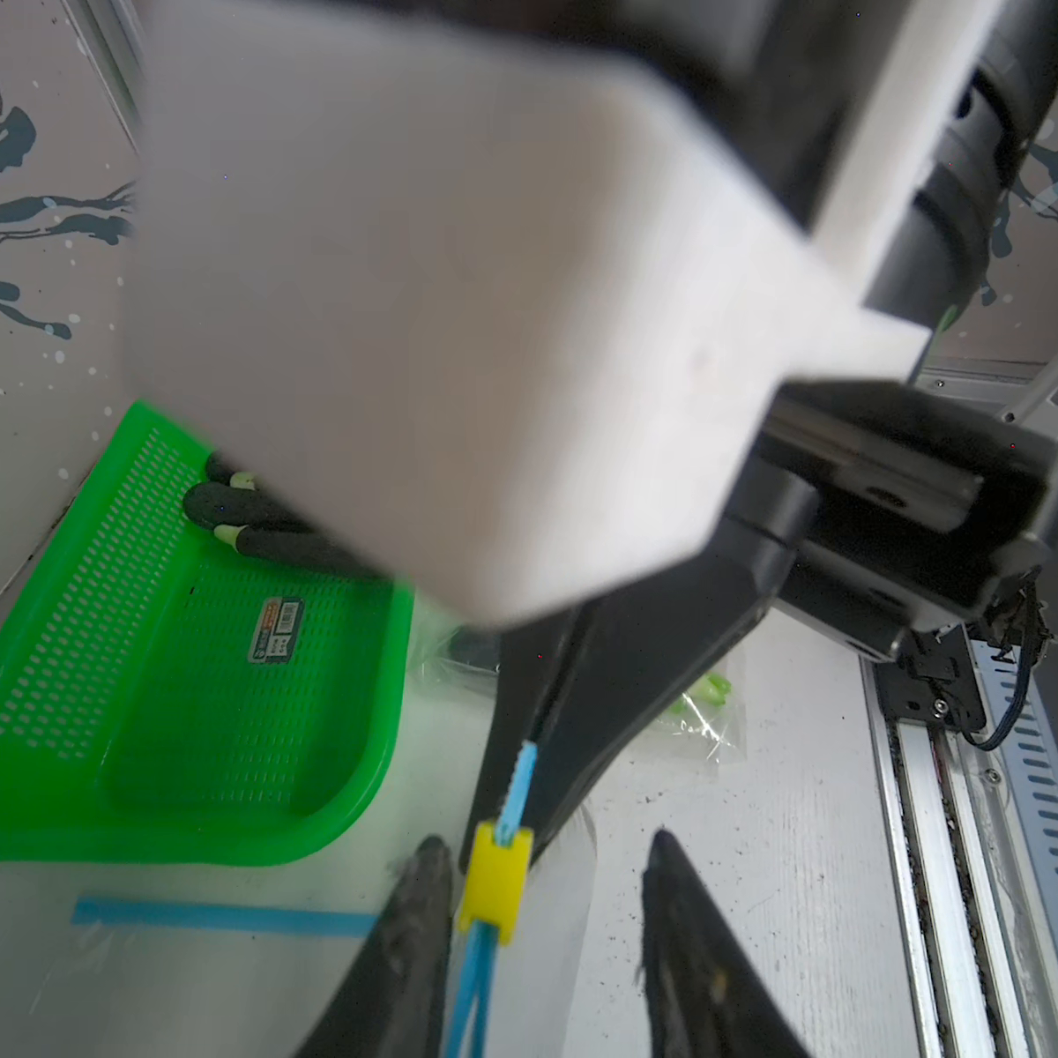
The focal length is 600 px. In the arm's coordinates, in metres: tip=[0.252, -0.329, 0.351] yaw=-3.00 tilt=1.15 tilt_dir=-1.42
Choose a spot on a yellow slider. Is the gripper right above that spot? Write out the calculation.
Yellow slider: at (495, 882)
Spot straight below the gripper: (546, 853)
Error right in the picture ≈ -0.007 m
Error up in the picture ≈ -0.005 m
Picture right, in the arm's axes = (cos(yaw), sin(yaw)) = (cos(-3.00), sin(-3.00)) = (-0.990, -0.141)
Picture up, in the arm's axes = (-sin(yaw), cos(yaw)) = (0.141, -0.990)
Move = error right × picture right + error up × picture up = -0.007 × (-0.990, -0.141) + (-0.005) × (0.141, -0.990) = (0.006, 0.006) m
Target = tip + move = (0.252, -0.329) + (0.006, 0.006) = (0.258, -0.323) m
Distance to move = √(0.006² + 0.006²) = 0.008 m
Lined up (within 0.02 m)? 0.008 < 0.02, so yes
